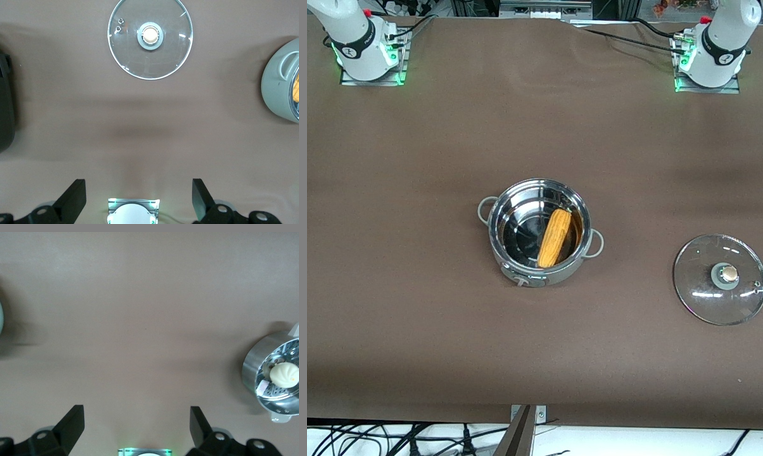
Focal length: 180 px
Say the depth of the white bun at [285, 374]. Measure in inches. Format: JSON
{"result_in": 20.6}

please estimate depth for the point at [77, 437]
Measure in inches. Format: JSON
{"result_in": 5.3}

How far off is the point at [29, 285] from whoever took this picture, in inches? Format: JSON
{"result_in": 19.2}

Depth estimate for the steamer bowl at [255, 362], please. Measure in inches. Format: JSON
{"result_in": 19.7}

Is the point at [19, 412] nearer to the camera than the point at [224, 282], or the other way round? Format: JSON
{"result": "point at [224, 282]"}

Tell me which of the point at [178, 321] and the point at [96, 421] sits nearer to the lens. Format: JSON
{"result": "point at [178, 321]"}

